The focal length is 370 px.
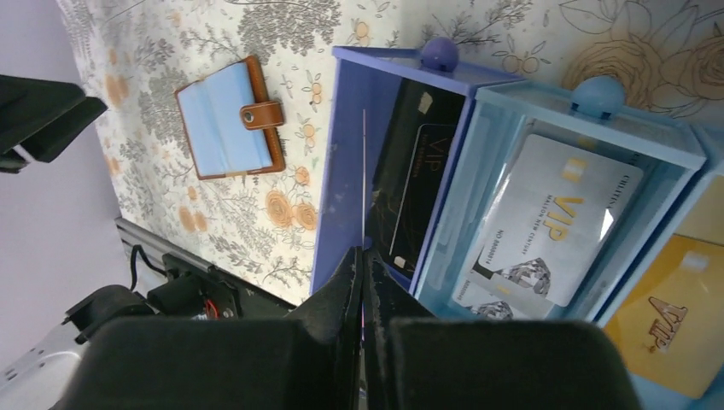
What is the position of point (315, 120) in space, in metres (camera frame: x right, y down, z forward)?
(-0.041, -0.073, 0.304)

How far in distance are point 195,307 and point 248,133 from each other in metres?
0.306

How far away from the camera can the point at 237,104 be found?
337 mm

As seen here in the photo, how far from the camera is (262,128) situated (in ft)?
1.050

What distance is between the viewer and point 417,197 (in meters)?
0.234

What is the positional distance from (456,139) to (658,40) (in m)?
0.102

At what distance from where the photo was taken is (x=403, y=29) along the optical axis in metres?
0.233

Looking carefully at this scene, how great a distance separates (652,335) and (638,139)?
0.136 m

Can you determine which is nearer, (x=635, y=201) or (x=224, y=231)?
(x=635, y=201)

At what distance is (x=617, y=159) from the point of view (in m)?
0.171

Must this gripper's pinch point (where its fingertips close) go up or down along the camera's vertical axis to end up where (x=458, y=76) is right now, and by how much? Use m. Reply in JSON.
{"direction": "up", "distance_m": 0.077}

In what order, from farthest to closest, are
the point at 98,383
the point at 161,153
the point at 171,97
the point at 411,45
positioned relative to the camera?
the point at 161,153 → the point at 171,97 → the point at 411,45 → the point at 98,383

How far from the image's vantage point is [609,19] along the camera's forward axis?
0.556 ft

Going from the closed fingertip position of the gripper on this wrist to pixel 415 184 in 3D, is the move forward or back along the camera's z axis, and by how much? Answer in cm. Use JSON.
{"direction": "forward", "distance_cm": 8.3}

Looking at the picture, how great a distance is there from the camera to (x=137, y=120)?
51.1cm

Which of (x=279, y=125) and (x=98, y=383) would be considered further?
(x=279, y=125)

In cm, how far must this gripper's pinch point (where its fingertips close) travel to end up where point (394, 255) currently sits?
11.9

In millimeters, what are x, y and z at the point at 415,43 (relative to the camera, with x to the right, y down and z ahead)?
(31, -104, 231)

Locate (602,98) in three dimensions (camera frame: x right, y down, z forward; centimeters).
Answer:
(9.2, -4.3, 14.3)

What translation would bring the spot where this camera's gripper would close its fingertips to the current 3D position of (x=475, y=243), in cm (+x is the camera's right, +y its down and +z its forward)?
(6.9, 0.3, 7.9)

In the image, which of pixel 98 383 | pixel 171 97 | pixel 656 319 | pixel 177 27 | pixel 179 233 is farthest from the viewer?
pixel 179 233

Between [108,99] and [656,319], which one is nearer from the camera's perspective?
[656,319]

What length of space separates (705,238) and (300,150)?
0.275 meters

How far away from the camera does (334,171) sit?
0.703ft

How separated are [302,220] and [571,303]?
0.772 ft

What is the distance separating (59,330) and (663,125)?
0.587 meters

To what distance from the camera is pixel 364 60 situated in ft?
0.551
